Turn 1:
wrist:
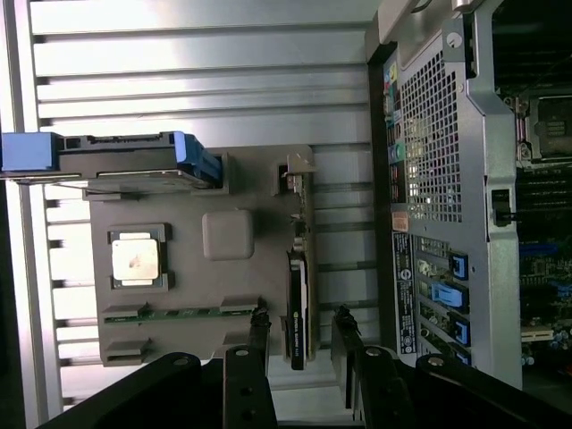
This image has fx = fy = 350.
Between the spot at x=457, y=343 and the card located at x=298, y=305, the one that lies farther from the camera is the card located at x=298, y=305.
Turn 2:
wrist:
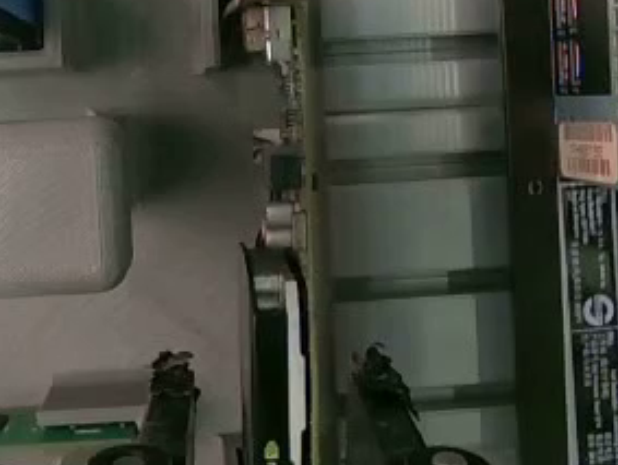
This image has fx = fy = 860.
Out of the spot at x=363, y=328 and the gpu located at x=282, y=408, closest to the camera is the gpu located at x=282, y=408.
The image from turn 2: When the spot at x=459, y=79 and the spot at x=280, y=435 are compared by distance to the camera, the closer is the spot at x=280, y=435.
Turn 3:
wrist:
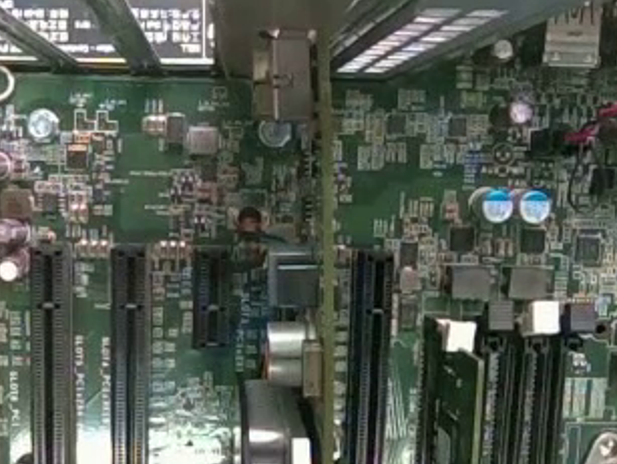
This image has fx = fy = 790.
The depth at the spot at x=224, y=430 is 8.1 inches.
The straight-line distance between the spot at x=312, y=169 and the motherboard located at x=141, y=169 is 1.7 inches.
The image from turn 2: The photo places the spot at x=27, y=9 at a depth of 8.7 inches.
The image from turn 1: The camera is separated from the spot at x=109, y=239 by 12.9 inches.
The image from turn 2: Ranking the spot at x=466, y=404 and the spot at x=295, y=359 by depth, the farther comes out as the spot at x=466, y=404.
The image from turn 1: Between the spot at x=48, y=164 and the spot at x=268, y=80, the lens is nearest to the spot at x=48, y=164.
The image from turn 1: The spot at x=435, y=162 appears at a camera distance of 9.6 inches.
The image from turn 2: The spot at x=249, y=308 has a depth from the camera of 8.4 inches.
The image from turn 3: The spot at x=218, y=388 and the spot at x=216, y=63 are 3.3 inches apart.
